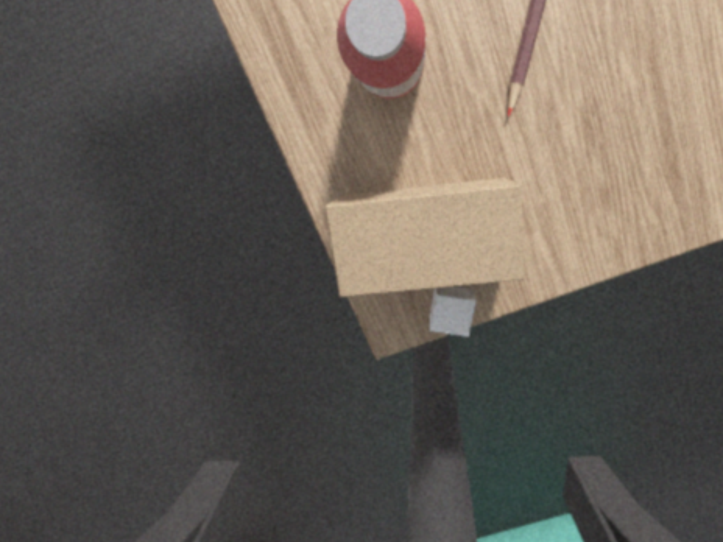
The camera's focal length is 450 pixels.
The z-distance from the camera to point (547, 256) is 0.361 m.
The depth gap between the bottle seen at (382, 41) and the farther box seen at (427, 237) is 0.065 m.
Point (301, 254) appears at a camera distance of 1.212 m.
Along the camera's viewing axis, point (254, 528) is 1.480 m out.
